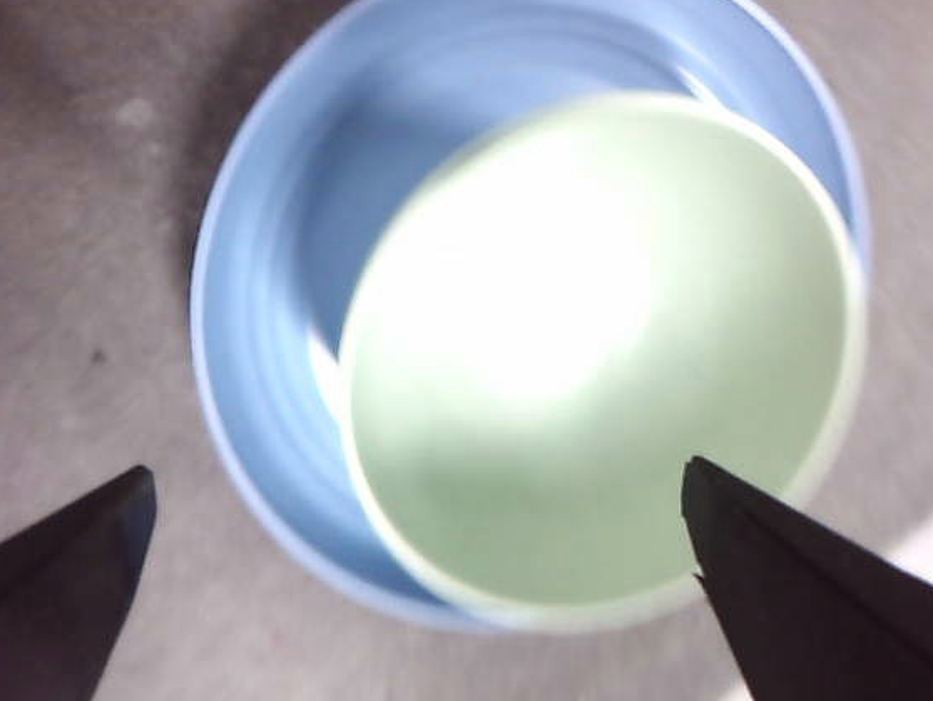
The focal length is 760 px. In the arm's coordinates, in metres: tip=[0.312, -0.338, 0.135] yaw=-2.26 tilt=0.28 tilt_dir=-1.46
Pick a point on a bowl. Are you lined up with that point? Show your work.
Bowl: at (602, 350)
Spot straight below the gripper: (372, 378)
Gap right in the image ≈ 0.076 m
Gap up in the image ≈ -0.004 m
Image right, in the arm's axes = (cos(yaw), sin(yaw)) = (cos(-2.26), sin(-2.26)) = (-0.636, -0.772)
Image up, in the arm's axes = (-sin(yaw), cos(yaw)) = (0.772, -0.636)
Move = gap right · image right + gap up · image up = 0.076 · (-0.636, -0.772) + (-0.004) · (0.772, -0.636) = (-0.051, -0.056) m
Target = tip + move = (0.312, -0.338) + (-0.051, -0.056) = (0.261, -0.394) m
Length of the move = √((-0.051)² + (-0.056)²) = 0.076 m
Lined up (within 0.02 m)? 0.076 ≥ 0.02, so no
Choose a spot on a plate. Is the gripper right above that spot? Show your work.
Plate: at (318, 183)
Spot straight below the gripper: (372, 378)
Gap right in the image ≈ -0.010 m
Gap up in the image ≈ 0.049 m
Image right, in the arm's axes = (cos(yaw), sin(yaw)) = (cos(-2.26), sin(-2.26)) = (-0.636, -0.772)
Image up, in the arm's axes = (-sin(yaw), cos(yaw)) = (0.772, -0.636)
Move = gap right · image right + gap up · image up = -0.010 · (-0.636, -0.772) + 0.049 · (0.772, -0.636) = (0.044, -0.023) m
Target = tip + move = (0.312, -0.338) + (0.044, -0.023) = (0.356, -0.361) m
Length of the move = √(0.044² + (-0.023)²) = 0.050 m
Lined up (within 0.02 m)? 0.050 ≥ 0.02, so no
